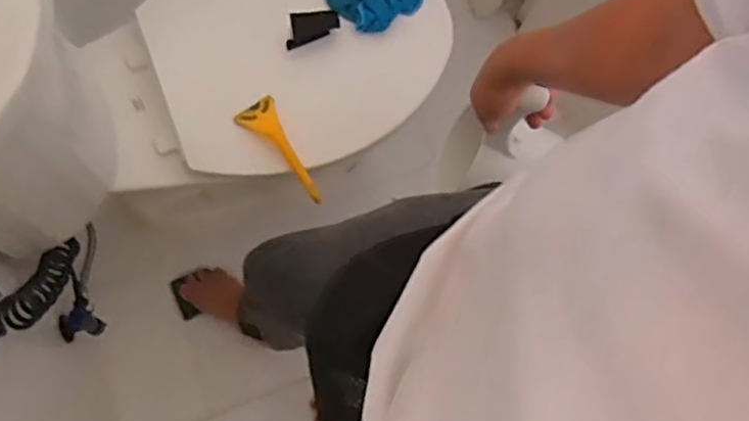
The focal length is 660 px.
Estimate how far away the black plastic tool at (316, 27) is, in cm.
95.4
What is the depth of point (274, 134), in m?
0.887
